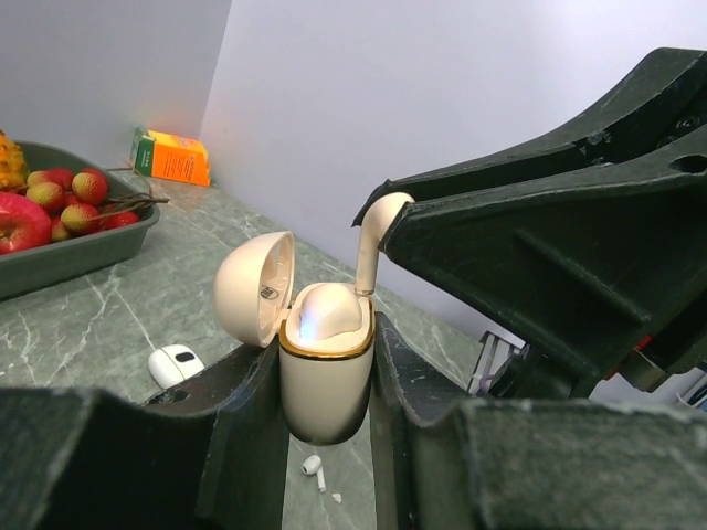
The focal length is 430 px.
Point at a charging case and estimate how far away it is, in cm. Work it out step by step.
Pixel: (323, 330)
Endpoints: (248, 241), (364, 417)
Span in the image = √((364 − 248)² + (417 − 241)²) = 211 px
True span ≈ 5.2 cm
Depth = focal length × true span ÷ span in the image = 430 × 5.2 ÷ 211 = 10.6 cm
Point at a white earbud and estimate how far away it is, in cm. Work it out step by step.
Pixel: (381, 214)
Endpoints: (354, 286), (396, 192)
Span in the image = √((396 − 354)² + (286 − 192)²) = 103 px
True span ≈ 3.0 cm
Depth = focal length × true span ÷ span in the image = 430 × 3.0 ÷ 103 = 12.5 cm
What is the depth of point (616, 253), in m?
0.122
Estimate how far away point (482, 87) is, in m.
0.670
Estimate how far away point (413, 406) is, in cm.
7.2
